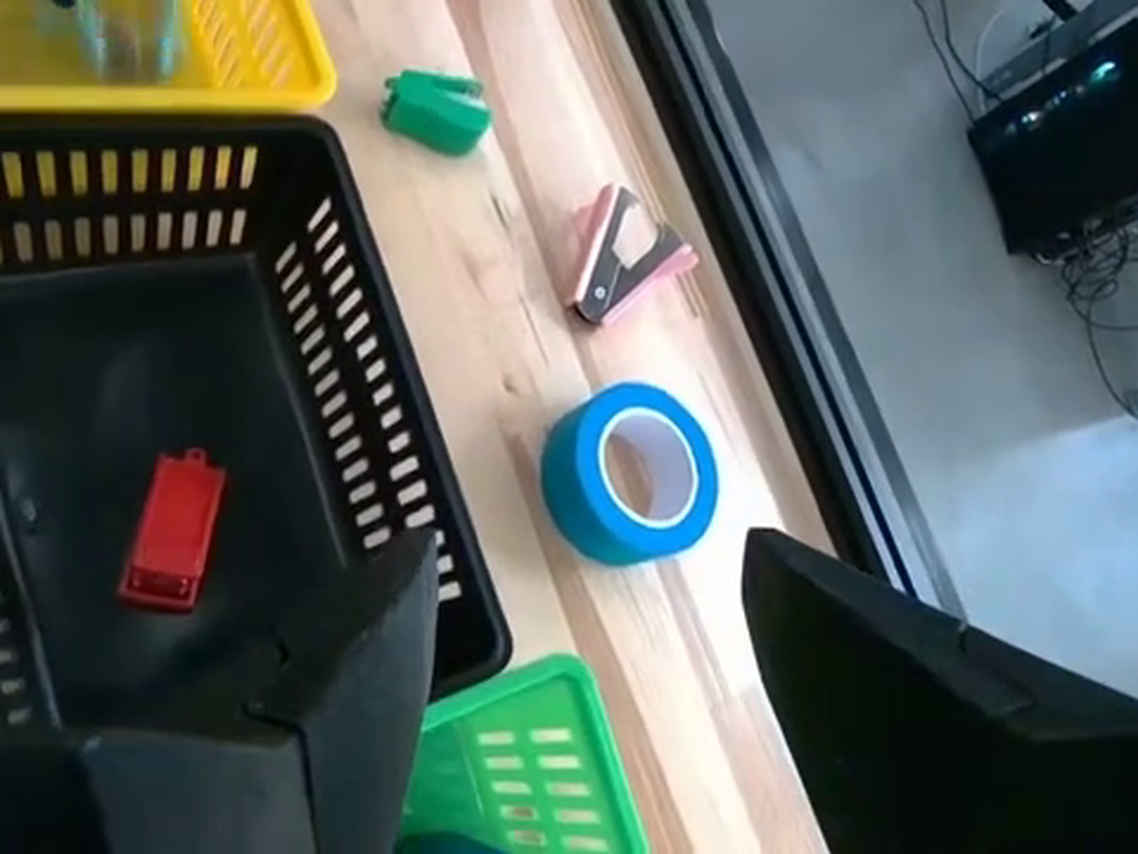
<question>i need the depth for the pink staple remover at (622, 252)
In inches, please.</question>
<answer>Close to 11.9 in.</answer>
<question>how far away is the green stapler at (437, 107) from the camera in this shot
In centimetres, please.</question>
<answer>Depth: 27.9 cm.</answer>
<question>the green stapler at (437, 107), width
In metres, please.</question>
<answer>I'd estimate 0.028 m.</answer>
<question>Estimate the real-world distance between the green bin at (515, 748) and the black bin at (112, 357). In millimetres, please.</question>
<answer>Approximately 156 mm.</answer>
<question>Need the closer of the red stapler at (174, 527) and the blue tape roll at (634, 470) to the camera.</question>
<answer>The red stapler is closer.</answer>
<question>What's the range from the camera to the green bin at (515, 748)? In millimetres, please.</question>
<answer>Depth: 211 mm.</answer>
